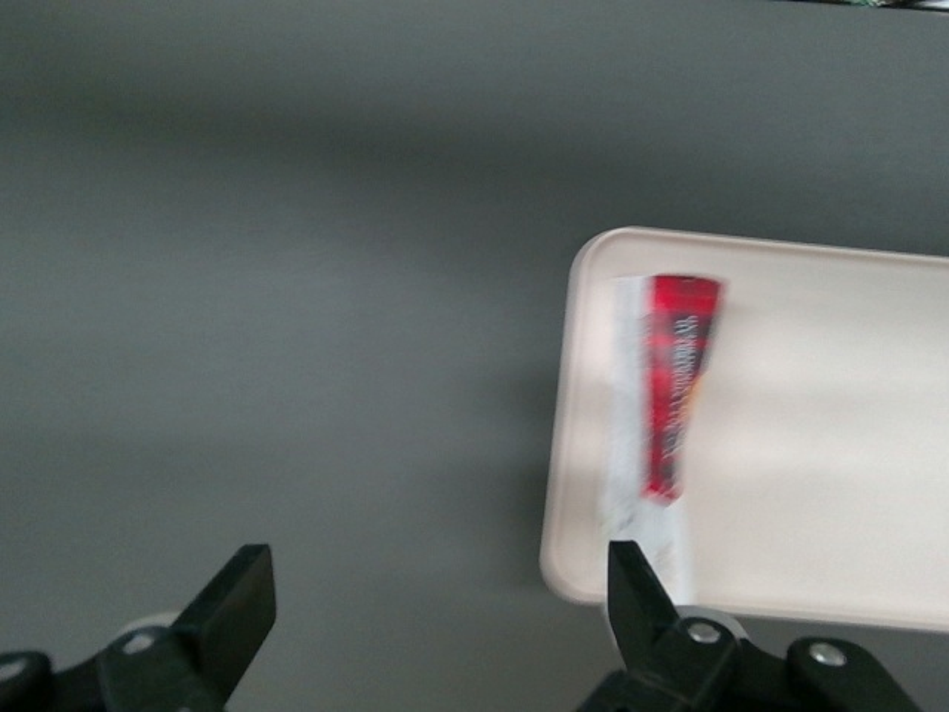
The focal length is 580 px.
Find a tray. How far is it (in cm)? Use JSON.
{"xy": [829, 445], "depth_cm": 41.5}
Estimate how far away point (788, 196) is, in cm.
39.6
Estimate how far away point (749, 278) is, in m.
0.40
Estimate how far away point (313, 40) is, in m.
0.39
